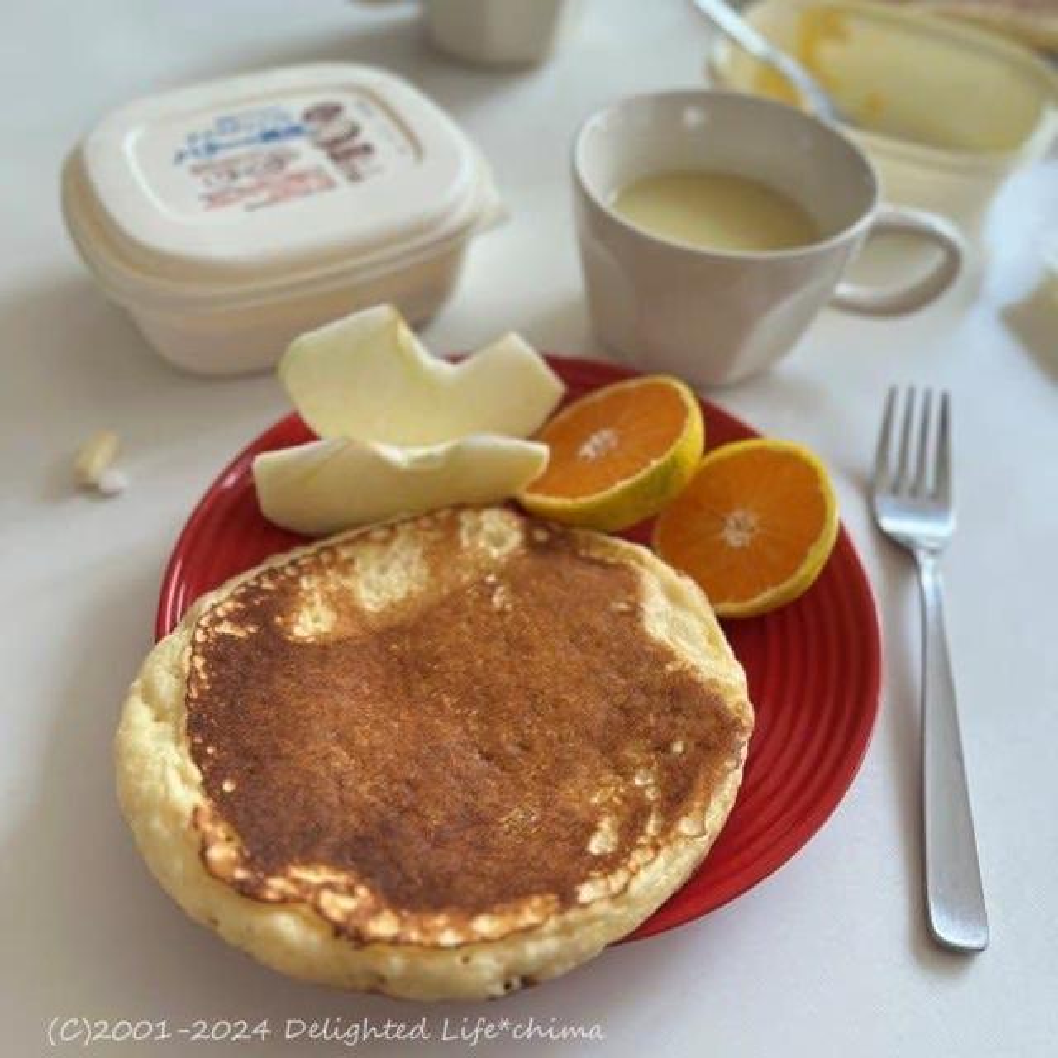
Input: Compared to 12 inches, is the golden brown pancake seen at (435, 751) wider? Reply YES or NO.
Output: NO
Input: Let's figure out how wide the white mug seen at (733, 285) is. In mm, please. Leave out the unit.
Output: 94
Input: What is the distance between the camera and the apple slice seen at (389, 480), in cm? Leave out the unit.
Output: 52.7
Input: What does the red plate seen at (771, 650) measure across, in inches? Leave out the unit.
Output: 7.7
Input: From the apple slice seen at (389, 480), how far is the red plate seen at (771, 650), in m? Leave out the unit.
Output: 0.119
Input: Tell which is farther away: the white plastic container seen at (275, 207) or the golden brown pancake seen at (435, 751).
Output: white plastic container
